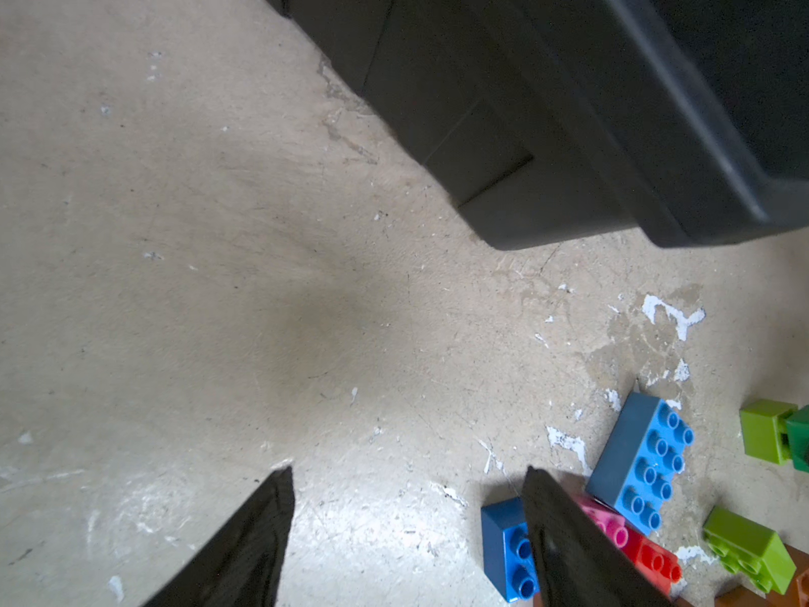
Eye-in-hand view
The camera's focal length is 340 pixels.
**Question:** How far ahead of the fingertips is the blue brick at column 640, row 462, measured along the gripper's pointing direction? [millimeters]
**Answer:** 65 mm.

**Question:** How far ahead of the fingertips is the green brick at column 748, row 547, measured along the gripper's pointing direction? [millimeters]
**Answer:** 57 mm.

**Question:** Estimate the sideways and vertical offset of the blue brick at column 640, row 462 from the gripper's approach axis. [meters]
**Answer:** Right by 0.124 m; down by 0.070 m.

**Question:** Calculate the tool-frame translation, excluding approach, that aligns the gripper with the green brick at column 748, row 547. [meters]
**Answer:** Right by 0.203 m; down by 0.131 m.

